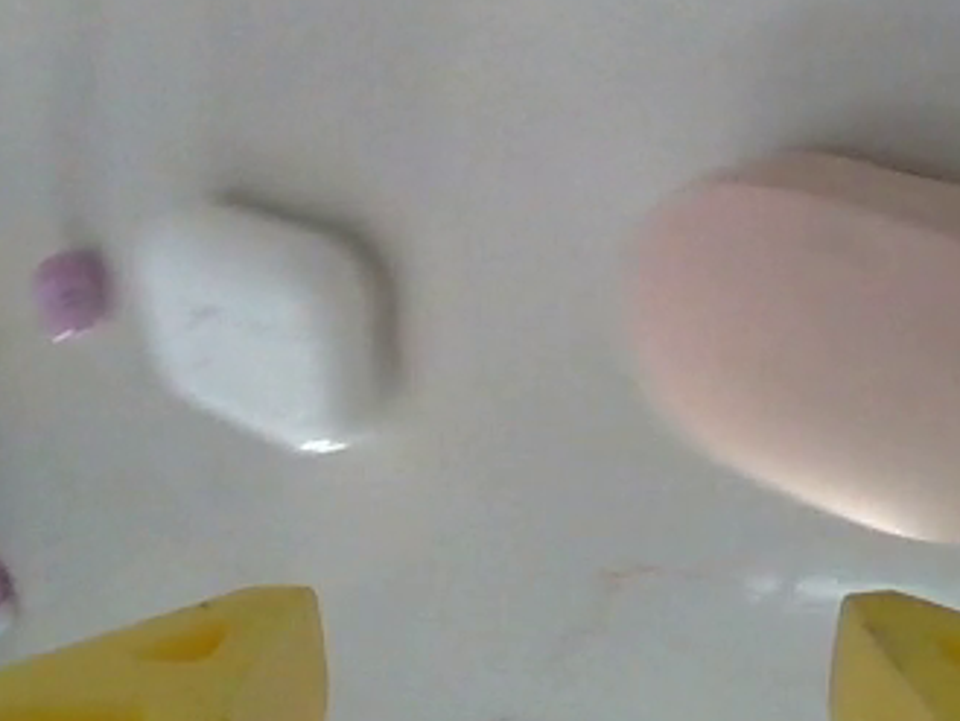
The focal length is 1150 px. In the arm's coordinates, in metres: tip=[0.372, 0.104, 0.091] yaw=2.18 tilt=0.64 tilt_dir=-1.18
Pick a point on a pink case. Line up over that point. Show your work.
Pink case: pixel (879, 342)
Where the gripper would land: (852, 393)
Offset right in the image ~ 0.003 m
Offset up in the image ~ 0.008 m
Image right, in the arm's axes = (cos(yaw), sin(yaw)) = (cos(2.18), sin(2.18)) = (-0.572, 0.820)
Image up, in the arm's axes = (-sin(yaw), cos(yaw)) = (-0.820, -0.572)
Move = offset right * image right + offset up * image up = 0.003 * (-0.572, 0.820) + 0.008 * (-0.820, -0.572) = (-0.008, -0.002) m
Target = tip + move = (0.372, 0.104) + (-0.008, -0.002) = (0.364, 0.102) m
Distance to move = sqrt((-0.008)**2 + (-0.002)**2) = 0.008 m
Lined up already (within 0.02 m)? 0.008 < 0.02, so yes
